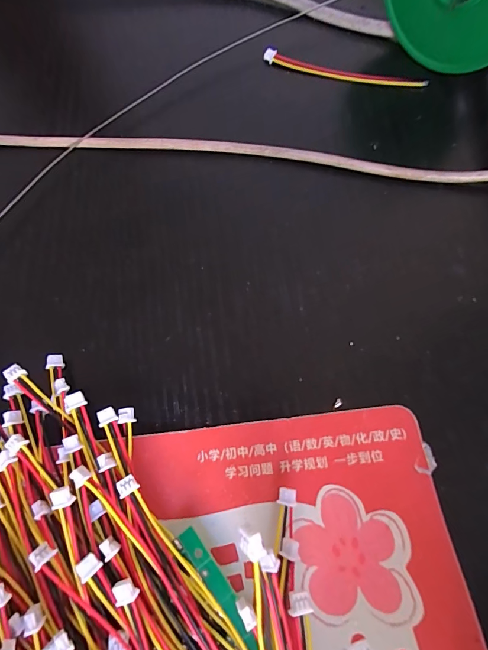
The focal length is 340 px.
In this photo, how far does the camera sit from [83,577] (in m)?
0.087

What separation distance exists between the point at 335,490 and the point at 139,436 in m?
0.064

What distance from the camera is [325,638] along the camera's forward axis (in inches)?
3.68

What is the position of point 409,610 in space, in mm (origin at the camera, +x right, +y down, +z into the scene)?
(44, 76, 93)

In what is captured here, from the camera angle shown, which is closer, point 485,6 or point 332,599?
point 332,599

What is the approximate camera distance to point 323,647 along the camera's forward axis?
9.3 cm

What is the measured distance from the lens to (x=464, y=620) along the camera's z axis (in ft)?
0.295

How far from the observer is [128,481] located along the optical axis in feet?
0.313

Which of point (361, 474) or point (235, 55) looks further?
point (235, 55)

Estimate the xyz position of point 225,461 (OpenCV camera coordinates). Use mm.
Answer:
(-6, 44, 111)

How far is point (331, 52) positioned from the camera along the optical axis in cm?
17.1

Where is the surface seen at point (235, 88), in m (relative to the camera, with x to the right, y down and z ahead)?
(-0.004, -0.122, 0.177)

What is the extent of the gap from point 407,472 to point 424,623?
3.6 centimetres

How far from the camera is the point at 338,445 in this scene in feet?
0.363

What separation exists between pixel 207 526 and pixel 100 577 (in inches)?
1.20

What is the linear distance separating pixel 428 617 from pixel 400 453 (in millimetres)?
41

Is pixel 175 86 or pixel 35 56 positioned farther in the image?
pixel 35 56

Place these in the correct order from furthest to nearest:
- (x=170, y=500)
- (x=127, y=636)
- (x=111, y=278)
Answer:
(x=111, y=278) → (x=170, y=500) → (x=127, y=636)

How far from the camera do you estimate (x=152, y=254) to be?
0.442ft

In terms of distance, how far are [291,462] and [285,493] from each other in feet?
0.034

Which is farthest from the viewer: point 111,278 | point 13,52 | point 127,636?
point 13,52

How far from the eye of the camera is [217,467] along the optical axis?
0.362 feet

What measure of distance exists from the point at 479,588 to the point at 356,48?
23.0 cm
